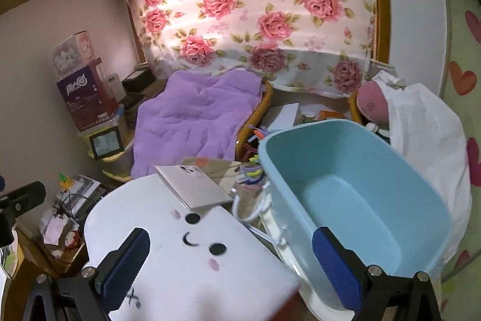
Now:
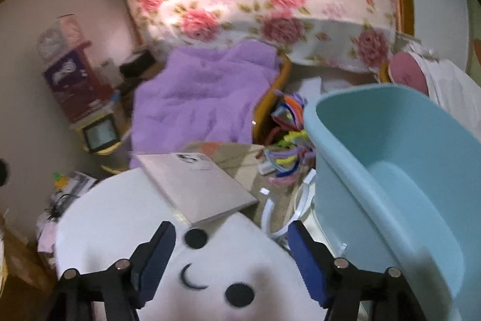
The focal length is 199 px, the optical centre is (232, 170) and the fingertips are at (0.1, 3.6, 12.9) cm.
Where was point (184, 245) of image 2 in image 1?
[185, 221]
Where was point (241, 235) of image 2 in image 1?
[220, 218]
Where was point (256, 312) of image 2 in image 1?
[227, 258]
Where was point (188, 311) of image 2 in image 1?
[187, 257]
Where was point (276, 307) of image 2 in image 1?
[240, 257]
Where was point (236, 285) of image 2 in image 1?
[216, 244]
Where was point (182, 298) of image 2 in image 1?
[182, 251]
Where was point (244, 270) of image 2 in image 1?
[221, 237]
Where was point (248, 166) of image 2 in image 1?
[229, 177]
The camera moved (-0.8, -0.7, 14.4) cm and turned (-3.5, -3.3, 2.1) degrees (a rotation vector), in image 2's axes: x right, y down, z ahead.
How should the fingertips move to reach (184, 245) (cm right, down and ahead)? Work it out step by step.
Same point in image 1: (185, 221)
Lens distortion: small
Without the rotation = (185, 221) rotated by (3.5, 3.3, -2.1) degrees = (199, 209)
Shift in y = 209 - 245 = -36 px
Pixels from centre = 209 - 170 = 39 px
Depth = (focal length · move down - pixels from centre · move ahead) / shift = (199 · (-0.7) - 39 · 14.4) / (-36) = (-139.3 - 561.6) / (-36) = -700.9 / (-36) = 19.5 cm
Right of the camera ≈ -5.0 cm
Down from the camera ≈ 7.9 cm
From the fingertips = (right, down, depth) - fingertips = (-5.0, 7.9, 19.5) - (0.1, 3.6, 12.9) = (-5.1, 4.3, 6.6) cm
If I closed now, would that point be between the fingertips? no
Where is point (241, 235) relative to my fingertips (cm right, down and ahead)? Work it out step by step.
Same point in image 1: (220, 218)
Lens distortion: small
Without the rotation = (220, 218) rotated by (3.5, 3.3, -2.1) degrees = (233, 205)
Shift in y = 205 - 235 = -30 px
Pixels from centre = 205 - 170 = 35 px
Depth = (focal length · move down - pixels from centre · move ahead) / shift = (199 · (-0.7) - 35 · 14.4) / (-30) = (-139.3 - 504) / (-30) = -643.3 / (-30) = 21.4 cm
Right of the camera ≈ 1.1 cm
Down from the camera ≈ 7.2 cm
From the fingertips = (right, down, depth) - fingertips = (1.1, 7.2, 21.4) - (0.1, 3.6, 12.9) = (1.0, 3.6, 8.5) cm
If I closed now, would that point be between the fingertips? no
